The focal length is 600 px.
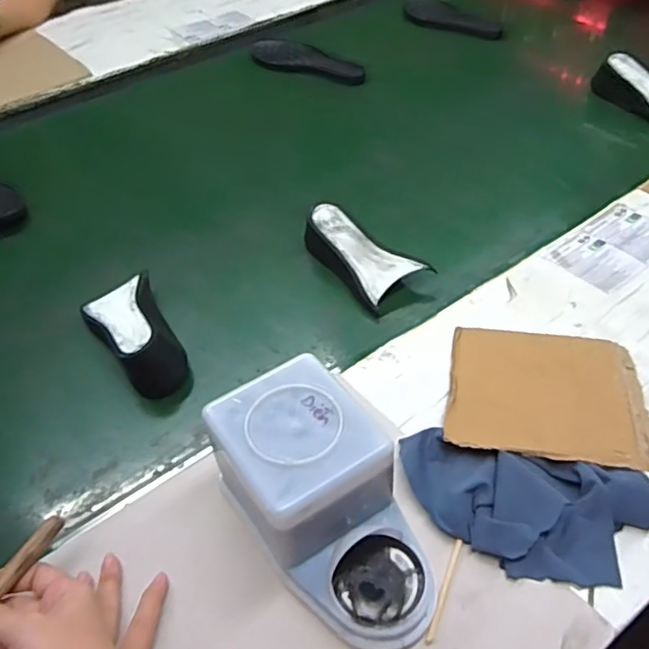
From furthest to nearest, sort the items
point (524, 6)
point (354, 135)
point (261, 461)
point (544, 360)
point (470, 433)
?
point (524, 6) → point (354, 135) → point (544, 360) → point (470, 433) → point (261, 461)

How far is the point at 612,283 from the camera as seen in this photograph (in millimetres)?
636

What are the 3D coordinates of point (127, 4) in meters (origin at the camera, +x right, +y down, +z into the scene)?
(-0.416, -0.670, 1.323)

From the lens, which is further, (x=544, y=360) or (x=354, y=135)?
(x=354, y=135)

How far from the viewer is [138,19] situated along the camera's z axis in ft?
4.117

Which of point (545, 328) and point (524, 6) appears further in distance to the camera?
point (524, 6)

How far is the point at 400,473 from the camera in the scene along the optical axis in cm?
47.7

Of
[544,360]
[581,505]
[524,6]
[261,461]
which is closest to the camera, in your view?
[261,461]

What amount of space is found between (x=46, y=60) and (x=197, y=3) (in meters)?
0.347

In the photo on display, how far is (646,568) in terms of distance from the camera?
426 millimetres

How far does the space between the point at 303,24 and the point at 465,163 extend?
53.2 cm

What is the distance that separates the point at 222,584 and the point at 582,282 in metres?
0.471

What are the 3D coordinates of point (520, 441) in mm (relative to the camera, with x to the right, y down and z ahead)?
(159, 96, 480)

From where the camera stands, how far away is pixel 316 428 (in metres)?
0.400

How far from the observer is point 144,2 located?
1.321 m

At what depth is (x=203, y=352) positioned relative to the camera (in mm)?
627

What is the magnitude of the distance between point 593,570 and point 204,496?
1.001 ft

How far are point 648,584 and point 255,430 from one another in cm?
30.2

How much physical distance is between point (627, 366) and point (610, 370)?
0.018 m

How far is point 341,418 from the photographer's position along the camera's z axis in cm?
40.5

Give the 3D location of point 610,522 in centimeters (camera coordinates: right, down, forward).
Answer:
(21.2, 14.8, 43.4)

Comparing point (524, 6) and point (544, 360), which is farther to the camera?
point (524, 6)

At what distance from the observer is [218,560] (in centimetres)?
44.0
